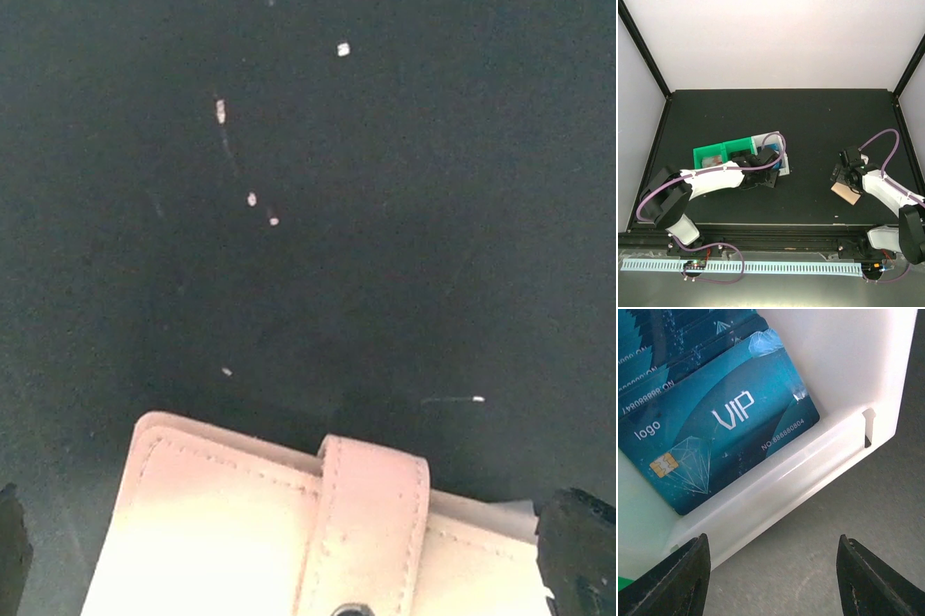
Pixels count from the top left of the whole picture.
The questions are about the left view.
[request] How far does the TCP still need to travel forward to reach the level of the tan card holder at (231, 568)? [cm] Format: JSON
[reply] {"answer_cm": 0.7}
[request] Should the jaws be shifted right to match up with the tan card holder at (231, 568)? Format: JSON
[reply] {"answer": false}
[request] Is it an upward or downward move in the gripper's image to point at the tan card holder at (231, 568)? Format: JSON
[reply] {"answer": "down"}
